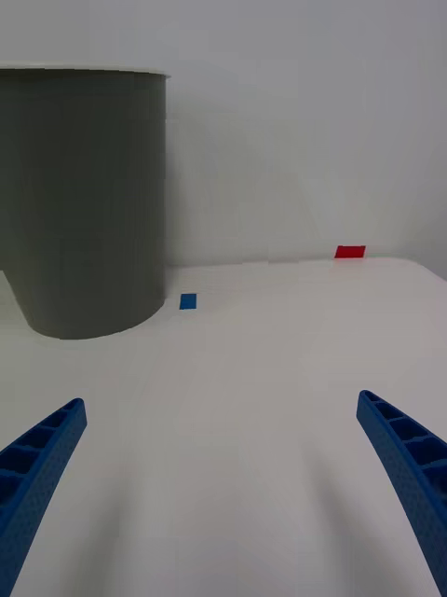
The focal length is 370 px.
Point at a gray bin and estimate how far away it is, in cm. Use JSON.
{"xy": [84, 196], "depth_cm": 29.4}
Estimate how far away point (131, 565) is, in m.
0.18
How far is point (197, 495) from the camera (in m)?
0.21
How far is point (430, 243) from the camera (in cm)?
55.2
